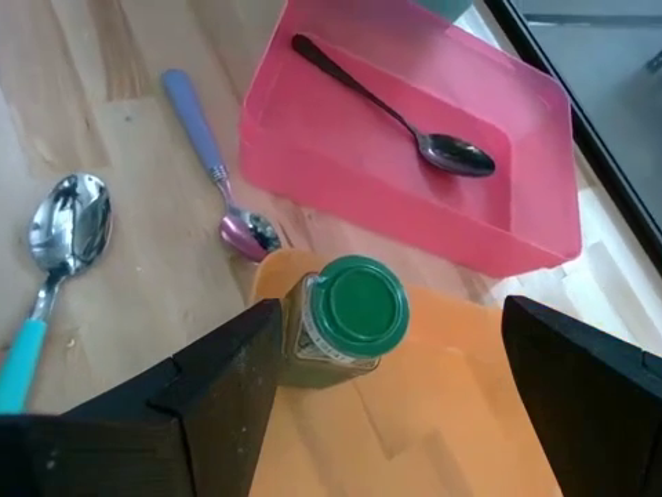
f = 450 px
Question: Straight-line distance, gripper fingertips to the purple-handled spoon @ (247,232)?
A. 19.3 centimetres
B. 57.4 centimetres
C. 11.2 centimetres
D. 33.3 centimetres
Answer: A. 19.3 centimetres

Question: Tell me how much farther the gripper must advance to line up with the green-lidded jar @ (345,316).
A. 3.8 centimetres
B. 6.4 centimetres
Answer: B. 6.4 centimetres

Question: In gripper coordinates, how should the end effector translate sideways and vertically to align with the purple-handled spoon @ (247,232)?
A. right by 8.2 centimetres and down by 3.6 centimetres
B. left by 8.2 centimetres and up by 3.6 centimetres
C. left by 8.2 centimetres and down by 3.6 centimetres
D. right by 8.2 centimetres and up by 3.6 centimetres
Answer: C. left by 8.2 centimetres and down by 3.6 centimetres

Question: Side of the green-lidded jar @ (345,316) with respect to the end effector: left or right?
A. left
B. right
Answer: A. left

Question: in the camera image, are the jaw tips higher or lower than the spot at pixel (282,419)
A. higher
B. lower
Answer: A. higher

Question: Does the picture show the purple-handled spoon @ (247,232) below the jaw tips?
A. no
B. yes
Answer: A. no

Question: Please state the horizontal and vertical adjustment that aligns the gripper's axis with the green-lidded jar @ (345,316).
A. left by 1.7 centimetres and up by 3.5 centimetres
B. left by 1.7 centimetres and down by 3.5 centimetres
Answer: B. left by 1.7 centimetres and down by 3.5 centimetres

